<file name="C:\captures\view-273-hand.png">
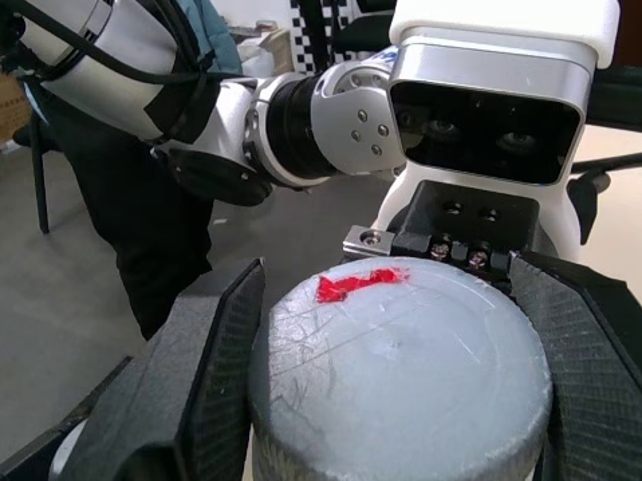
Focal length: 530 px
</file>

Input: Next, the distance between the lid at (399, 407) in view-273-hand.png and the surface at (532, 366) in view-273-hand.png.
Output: The distance is about 2.1 centimeters.
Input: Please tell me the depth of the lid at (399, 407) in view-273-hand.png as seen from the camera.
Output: Roughly 7.3 centimeters.
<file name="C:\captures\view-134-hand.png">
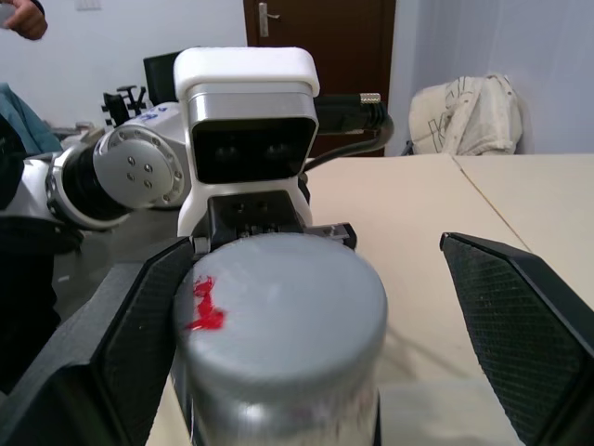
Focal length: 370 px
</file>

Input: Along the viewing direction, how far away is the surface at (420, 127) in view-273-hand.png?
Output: Somewhere near 13.6 centimeters.
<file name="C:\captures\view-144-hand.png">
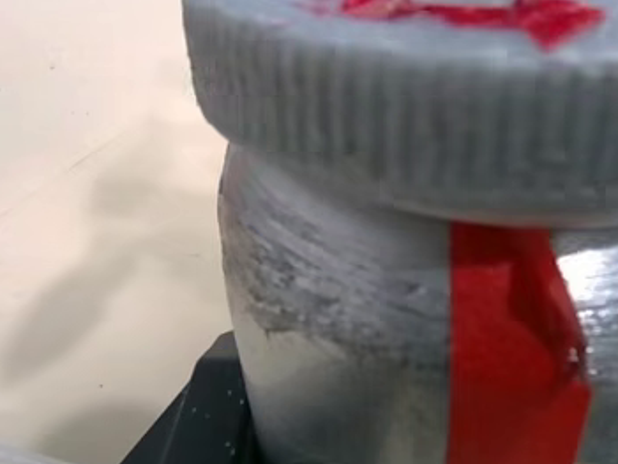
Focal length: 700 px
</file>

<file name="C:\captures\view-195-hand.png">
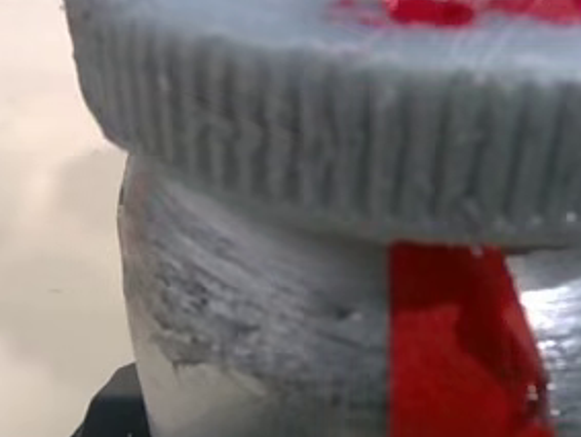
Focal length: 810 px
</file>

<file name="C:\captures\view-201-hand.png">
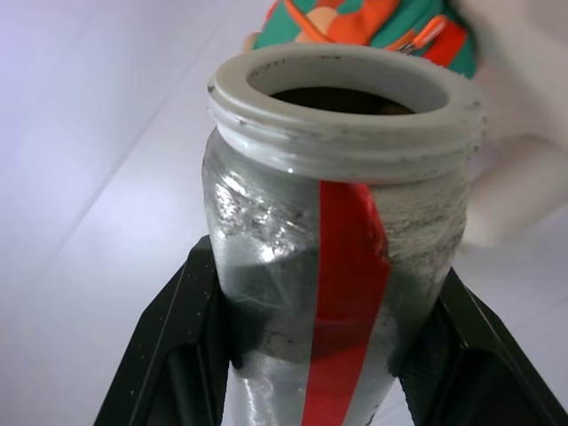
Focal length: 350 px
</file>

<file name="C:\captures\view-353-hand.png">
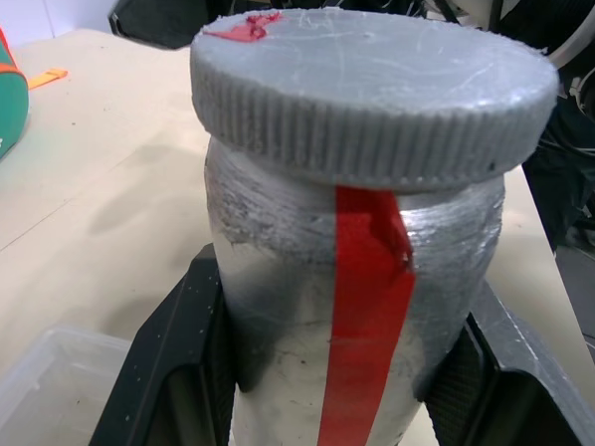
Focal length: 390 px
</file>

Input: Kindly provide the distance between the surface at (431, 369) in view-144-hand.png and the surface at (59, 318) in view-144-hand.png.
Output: Roughly 26.7 centimeters.
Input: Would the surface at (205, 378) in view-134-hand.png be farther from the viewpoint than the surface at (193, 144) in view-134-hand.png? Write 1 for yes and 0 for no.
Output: 0
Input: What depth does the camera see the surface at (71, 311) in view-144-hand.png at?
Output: 29.7 centimeters.
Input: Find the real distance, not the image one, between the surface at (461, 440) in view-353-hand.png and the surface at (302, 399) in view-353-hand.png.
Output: About 2.7 centimeters.
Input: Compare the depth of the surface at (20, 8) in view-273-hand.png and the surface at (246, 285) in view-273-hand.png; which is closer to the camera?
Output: The surface at (246, 285) in view-273-hand.png is closer to the camera.
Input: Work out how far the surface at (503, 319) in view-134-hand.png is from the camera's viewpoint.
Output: I'd say 7.4 centimeters.
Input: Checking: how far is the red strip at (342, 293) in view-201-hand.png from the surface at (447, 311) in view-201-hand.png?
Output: It comes to 2.3 centimeters.
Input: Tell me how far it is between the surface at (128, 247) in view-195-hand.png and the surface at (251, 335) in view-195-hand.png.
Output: About 1.3 centimeters.
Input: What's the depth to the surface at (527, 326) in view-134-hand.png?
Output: 6.7 centimeters, roughly.
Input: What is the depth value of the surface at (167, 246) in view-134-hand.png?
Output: It's roughly 8.4 centimeters from the lens.
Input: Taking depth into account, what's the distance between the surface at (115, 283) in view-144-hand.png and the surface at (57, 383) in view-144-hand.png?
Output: roughly 6.0 centimeters
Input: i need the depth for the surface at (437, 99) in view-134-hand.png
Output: I'd say 126.8 centimeters.
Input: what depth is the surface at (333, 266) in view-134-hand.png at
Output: Depth: 8.2 centimeters.
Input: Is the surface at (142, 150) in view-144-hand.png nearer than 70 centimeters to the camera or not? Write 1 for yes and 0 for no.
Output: 1
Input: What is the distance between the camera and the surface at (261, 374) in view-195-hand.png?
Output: Roughly 5.4 centimeters from the viewpoint.
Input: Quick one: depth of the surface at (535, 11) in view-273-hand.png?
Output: Around 11.0 centimeters.
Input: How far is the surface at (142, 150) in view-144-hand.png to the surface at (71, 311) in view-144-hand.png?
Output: The distance is about 13.4 centimeters.
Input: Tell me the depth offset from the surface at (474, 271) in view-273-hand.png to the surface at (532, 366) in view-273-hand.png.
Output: I'd say -5.1 centimeters.
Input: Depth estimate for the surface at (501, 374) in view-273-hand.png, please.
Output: It's roughly 7.6 centimeters from the lens.
